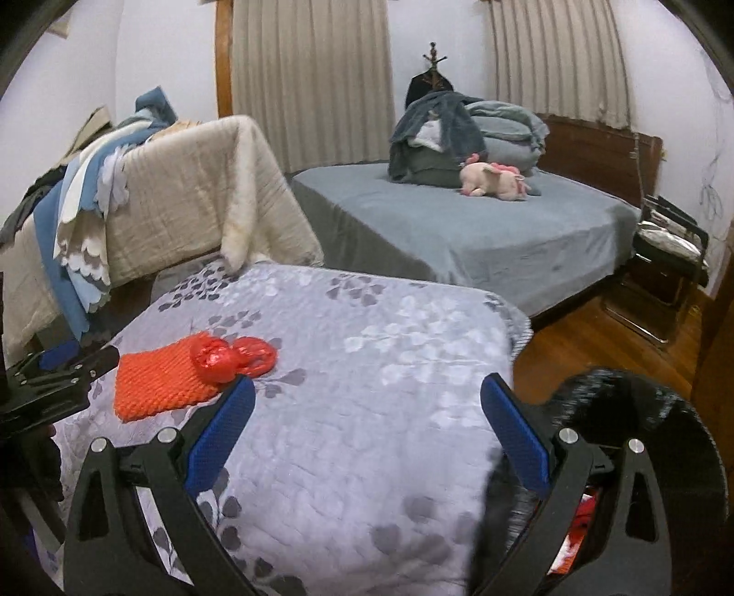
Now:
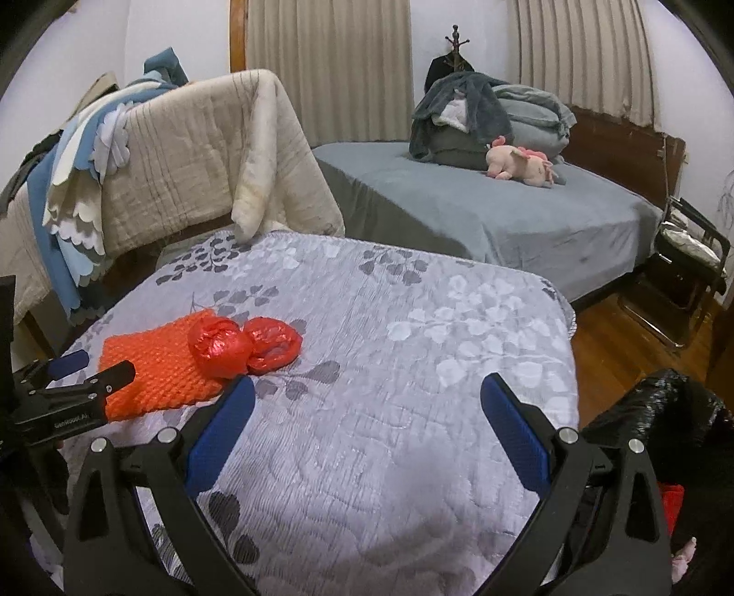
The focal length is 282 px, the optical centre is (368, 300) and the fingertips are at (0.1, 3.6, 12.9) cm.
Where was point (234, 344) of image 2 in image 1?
[225, 356]
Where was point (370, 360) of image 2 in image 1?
[330, 367]
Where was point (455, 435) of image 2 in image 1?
[390, 422]
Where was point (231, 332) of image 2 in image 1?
[223, 348]
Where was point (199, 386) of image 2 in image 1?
[200, 390]
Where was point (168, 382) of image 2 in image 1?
[175, 387]
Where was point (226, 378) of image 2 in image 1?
[221, 382]
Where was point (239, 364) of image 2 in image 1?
[229, 372]
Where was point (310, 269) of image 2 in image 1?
[287, 296]
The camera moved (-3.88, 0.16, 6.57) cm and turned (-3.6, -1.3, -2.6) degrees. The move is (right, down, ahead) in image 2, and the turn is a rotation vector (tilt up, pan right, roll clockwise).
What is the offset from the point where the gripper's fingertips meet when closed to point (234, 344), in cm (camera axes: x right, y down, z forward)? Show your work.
Same point in image 1: (225, 356)
Lens distortion: too large to triangulate
Estimated depth: about 19.2 cm
Right of the camera: about -10.0 cm
Down from the camera: about 3.3 cm
From the fingertips = (right, down, depth) - fingertips = (-10.0, 3.3, 19.2) - (0.1, 3.6, 12.9) = (-10.1, -0.3, 6.3) cm
Between the fingers? no
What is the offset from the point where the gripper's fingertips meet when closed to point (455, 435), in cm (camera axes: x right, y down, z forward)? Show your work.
Same point in image 1: (390, 422)
Lens distortion: too large to triangulate
Estimated depth: about 16.6 cm
Right of the camera: about 5.8 cm
Down from the camera: about 9.0 cm
From the fingertips = (right, down, depth) - fingertips = (5.8, 9.0, 16.6) - (0.1, 3.6, 12.9) = (5.7, 5.4, 3.7) cm
Between the fingers? no
